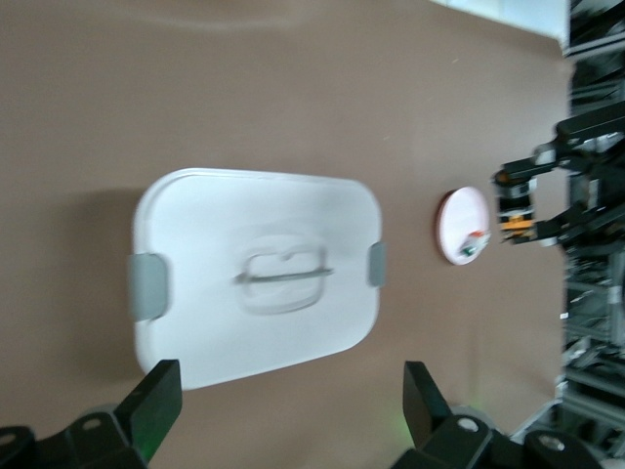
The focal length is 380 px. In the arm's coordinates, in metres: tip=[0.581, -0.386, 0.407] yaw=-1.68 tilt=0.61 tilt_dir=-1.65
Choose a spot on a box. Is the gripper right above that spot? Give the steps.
Box: at (215, 225)
Where the gripper would land: (158, 290)
Offset right in the image ≈ 0.062 m
Offset up in the image ≈ 0.062 m
Image right, in the arm's axes = (cos(yaw), sin(yaw)) = (cos(-1.68), sin(-1.68)) = (-0.109, -0.994)
Image up, in the arm's axes = (-sin(yaw), cos(yaw)) = (0.994, -0.109)
Move = offset right * image right + offset up * image up = 0.062 * (-0.109, -0.994) + 0.062 * (0.994, -0.109) = (0.055, -0.068) m
New position = tip + move = (0.581, -0.386) + (0.055, -0.068) = (0.636, -0.454) m
Distance to move = sqrt(0.055^2 + (-0.068)^2) = 0.087 m
Lined up (within 0.02 m)? 0.087 >= 0.02, so no
